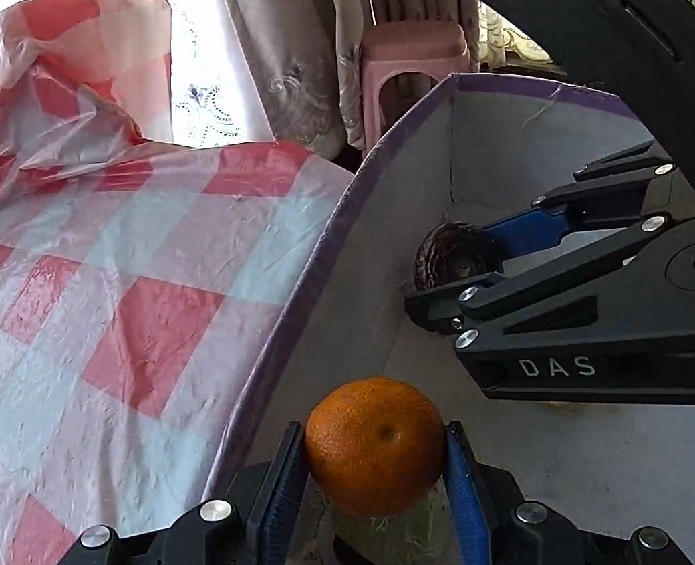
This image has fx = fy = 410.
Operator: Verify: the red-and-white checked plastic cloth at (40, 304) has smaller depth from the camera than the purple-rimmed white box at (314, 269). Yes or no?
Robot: No
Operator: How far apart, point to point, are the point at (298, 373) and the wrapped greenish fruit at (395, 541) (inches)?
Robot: The point at (298, 373) and the wrapped greenish fruit at (395, 541) sit about 3.2 inches from each other.
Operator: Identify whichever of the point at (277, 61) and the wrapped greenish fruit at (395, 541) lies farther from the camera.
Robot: Given the point at (277, 61) and the wrapped greenish fruit at (395, 541), the farther one from the lens is the point at (277, 61).
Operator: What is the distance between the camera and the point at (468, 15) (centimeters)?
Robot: Along the camera's viewing axis, the point at (468, 15) is 115.9 centimeters out.
